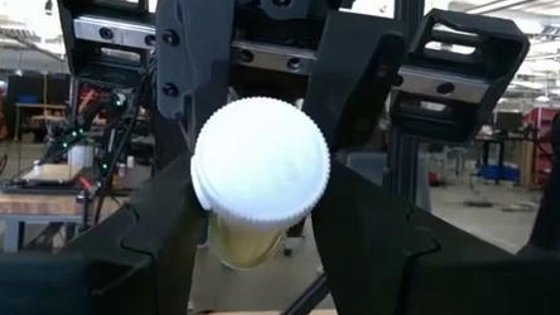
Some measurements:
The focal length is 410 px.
**For the TCP to reach the white cap at (259, 169), what translation is needed in the TCP frame?**
Left 3 mm; up 14 mm; back 22 mm

